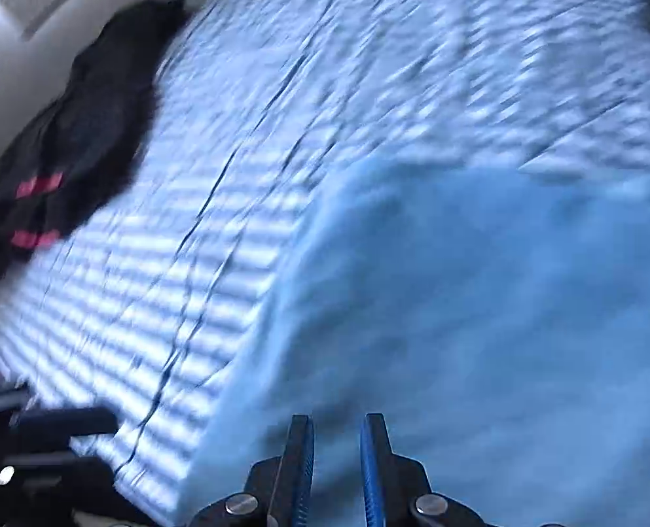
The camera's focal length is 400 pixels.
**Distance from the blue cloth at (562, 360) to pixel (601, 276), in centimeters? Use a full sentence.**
The estimated distance from the blue cloth at (562, 360) to pixel (601, 276) is 4.9 cm.

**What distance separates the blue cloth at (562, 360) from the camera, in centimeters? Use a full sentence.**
The estimated depth of the blue cloth at (562, 360) from the camera is 16.3 cm.

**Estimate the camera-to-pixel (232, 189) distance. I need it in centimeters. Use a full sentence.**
Pixel (232, 189) lies at roughly 31.4 cm from the camera.

